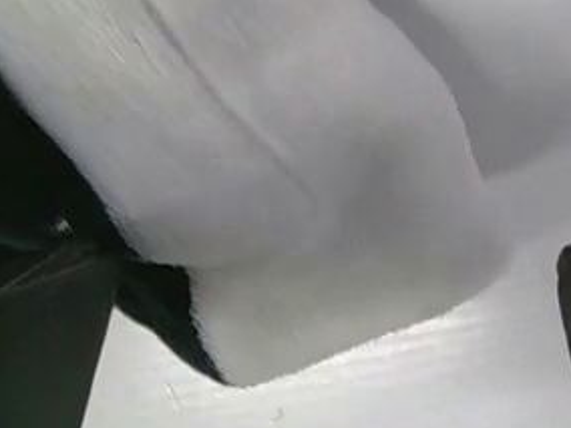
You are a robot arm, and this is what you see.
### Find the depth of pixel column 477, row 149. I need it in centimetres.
22.8 cm.

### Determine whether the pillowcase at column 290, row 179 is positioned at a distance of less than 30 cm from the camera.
Yes.

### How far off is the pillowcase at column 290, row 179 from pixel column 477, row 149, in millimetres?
76 mm.

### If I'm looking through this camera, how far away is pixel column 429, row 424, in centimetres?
26.7 cm.

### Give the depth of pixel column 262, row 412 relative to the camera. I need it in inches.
11.0 in.

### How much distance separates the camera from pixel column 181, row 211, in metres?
0.177 m.

